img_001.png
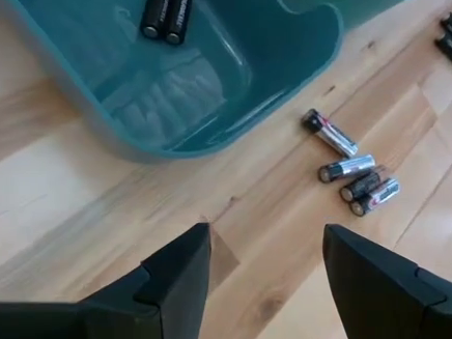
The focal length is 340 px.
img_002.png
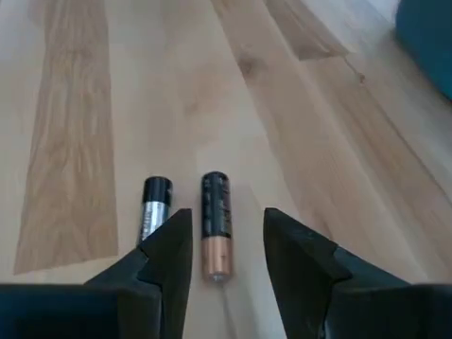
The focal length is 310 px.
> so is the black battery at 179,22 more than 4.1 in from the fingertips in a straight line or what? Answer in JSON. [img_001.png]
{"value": true}
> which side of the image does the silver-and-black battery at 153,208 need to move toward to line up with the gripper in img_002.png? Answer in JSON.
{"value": "right"}
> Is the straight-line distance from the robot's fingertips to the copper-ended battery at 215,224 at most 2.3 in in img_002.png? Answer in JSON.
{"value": true}
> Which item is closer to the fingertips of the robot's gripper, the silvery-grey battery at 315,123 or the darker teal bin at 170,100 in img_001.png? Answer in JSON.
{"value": "darker teal bin"}
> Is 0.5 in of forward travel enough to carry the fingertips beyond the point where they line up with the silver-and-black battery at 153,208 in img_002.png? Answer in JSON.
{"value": false}
